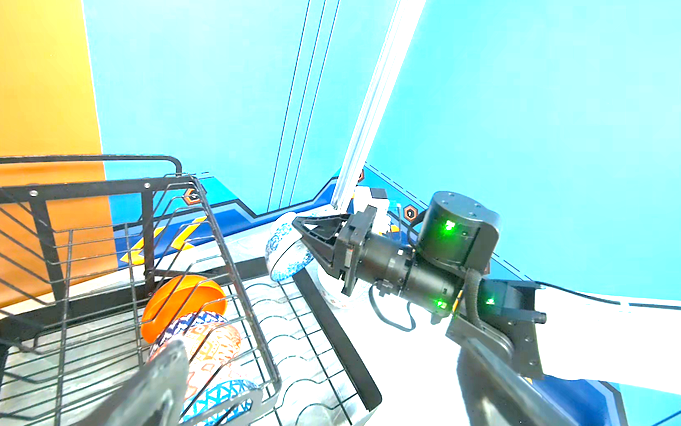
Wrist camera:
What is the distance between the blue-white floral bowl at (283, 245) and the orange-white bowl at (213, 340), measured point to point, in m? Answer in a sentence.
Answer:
The direct distance between the blue-white floral bowl at (283, 245) and the orange-white bowl at (213, 340) works out to 0.138 meters.
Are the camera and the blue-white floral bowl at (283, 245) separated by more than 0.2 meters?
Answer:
yes
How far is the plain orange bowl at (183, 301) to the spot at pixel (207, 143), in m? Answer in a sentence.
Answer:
From the plain orange bowl at (183, 301) to the spot at pixel (207, 143) it is 0.259 meters.
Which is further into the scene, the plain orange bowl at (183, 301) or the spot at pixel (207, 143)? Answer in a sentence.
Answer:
From the camera's viewpoint, the farther of the plain orange bowl at (183, 301) and the spot at pixel (207, 143) is the spot at pixel (207, 143).
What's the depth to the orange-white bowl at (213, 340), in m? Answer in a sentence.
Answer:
Measured from the camera, the orange-white bowl at (213, 340) is 0.346 meters away.
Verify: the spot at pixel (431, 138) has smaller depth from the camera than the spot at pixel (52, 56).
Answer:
no
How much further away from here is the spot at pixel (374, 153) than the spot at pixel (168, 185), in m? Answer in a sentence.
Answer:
Along the optical axis, the spot at pixel (374, 153) is offset behind the spot at pixel (168, 185) by 0.479 meters.
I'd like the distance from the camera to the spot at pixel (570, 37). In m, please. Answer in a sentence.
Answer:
The spot at pixel (570, 37) is at a depth of 0.485 meters.
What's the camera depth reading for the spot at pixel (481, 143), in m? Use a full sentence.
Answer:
The camera's distance to the spot at pixel (481, 143) comes out to 0.614 meters.
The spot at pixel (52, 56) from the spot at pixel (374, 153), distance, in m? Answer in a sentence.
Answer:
Measured point to point, the spot at pixel (52, 56) and the spot at pixel (374, 153) are 0.667 meters apart.
